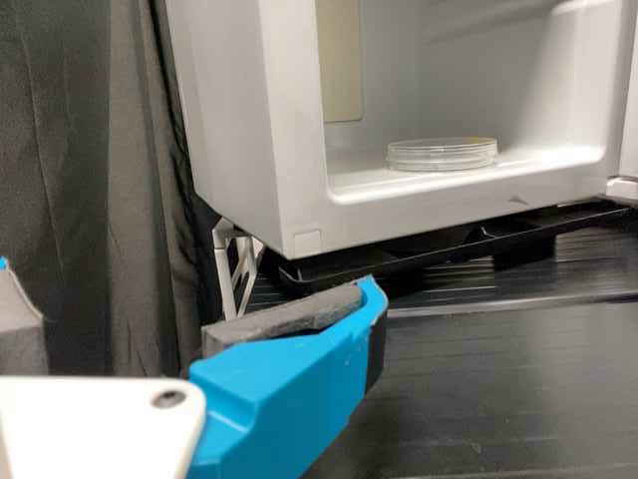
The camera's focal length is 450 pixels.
between the point at (502, 34) and the point at (413, 195) which is further from camera Answer: The point at (502, 34) lies farther out.
between the point at (128, 259) and the point at (506, 45) which is further from camera Answer: The point at (128, 259) lies farther out.
between the point at (462, 249) and the point at (562, 374) which is further from camera Answer: The point at (462, 249) lies farther out.
Estimate the real-world distance between the point at (562, 374) and the point at (286, 61). Answer: Roughly 0.218m.
Is distance camera to the point at (286, 61) smaller than 0.46m? Answer: yes
